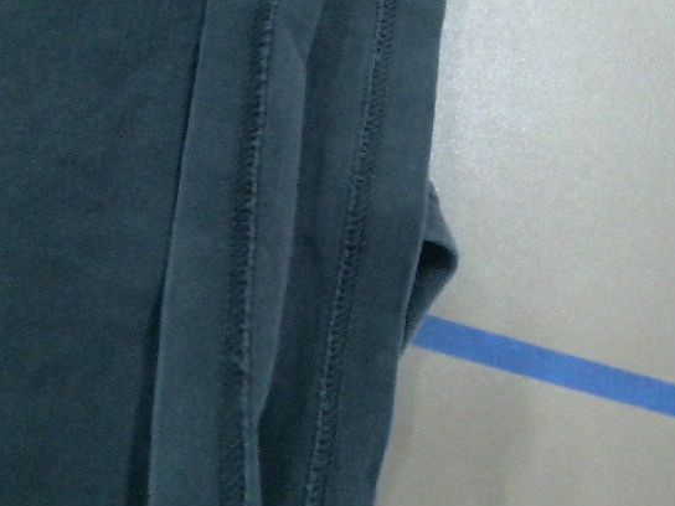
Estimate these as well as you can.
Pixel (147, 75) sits 6.3 inches from the camera.
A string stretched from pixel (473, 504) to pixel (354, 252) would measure 3.2 inches.
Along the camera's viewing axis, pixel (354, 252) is 6.2 inches out.
